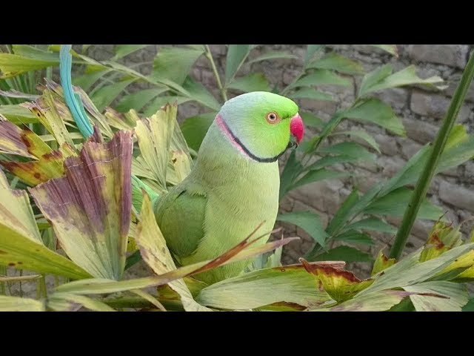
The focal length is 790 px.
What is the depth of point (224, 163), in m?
0.560
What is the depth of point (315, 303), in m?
0.435
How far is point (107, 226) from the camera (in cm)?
43.1
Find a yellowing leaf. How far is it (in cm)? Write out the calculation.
Location: (93, 205)
Edge pixels: (89, 272), (93, 136)
Size in the image = sqrt((93 - 89)^2 + (272 - 136)^2) = 136 px
Real size: about 7.5 cm
Depth = focal length * real size / size in the image = 790 * 7.5 / 136 = 43.6 cm
